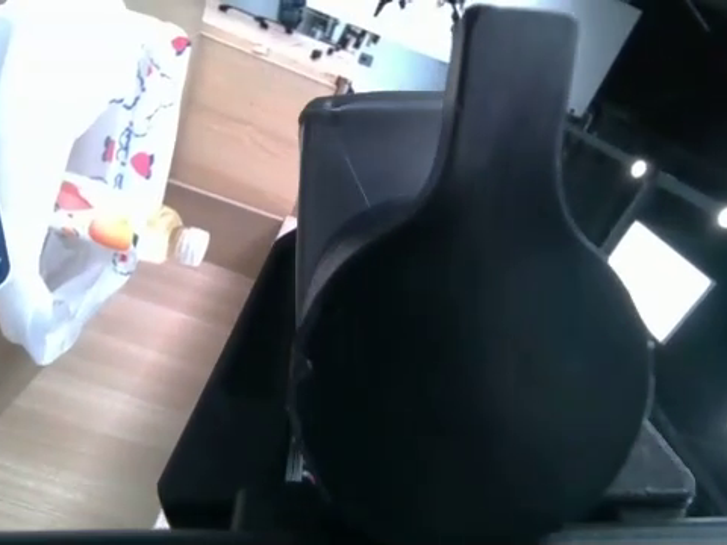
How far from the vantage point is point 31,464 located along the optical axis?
1.697ft

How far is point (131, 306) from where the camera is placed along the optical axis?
783 millimetres

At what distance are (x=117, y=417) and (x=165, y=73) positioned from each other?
0.42 m

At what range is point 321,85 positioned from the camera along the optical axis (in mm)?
870

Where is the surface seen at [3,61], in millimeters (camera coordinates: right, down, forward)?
(-265, -156, 349)

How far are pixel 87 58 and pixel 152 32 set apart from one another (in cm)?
7.7

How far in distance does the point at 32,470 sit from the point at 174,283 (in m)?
0.41

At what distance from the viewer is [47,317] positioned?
0.45 meters

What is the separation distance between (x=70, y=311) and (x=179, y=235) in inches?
5.74

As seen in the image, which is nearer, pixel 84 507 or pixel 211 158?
pixel 84 507

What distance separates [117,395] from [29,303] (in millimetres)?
251

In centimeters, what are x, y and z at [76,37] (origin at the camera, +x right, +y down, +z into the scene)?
(-21.5, -17.7, 35.8)

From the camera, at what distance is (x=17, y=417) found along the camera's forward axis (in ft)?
1.81

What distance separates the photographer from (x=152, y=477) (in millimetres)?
569

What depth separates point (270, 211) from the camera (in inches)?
37.26

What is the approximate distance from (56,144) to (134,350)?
0.41 metres

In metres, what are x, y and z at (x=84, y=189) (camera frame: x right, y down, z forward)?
(-0.268, -0.079, 0.461)

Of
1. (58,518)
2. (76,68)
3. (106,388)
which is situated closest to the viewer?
(76,68)

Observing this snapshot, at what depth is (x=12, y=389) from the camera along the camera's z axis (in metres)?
0.56

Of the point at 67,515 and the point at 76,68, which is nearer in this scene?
the point at 76,68

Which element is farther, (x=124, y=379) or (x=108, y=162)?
(x=124, y=379)

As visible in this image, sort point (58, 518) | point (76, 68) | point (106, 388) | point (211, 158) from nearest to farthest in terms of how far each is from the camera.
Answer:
point (76, 68) < point (58, 518) < point (106, 388) < point (211, 158)

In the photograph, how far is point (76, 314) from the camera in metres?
0.51
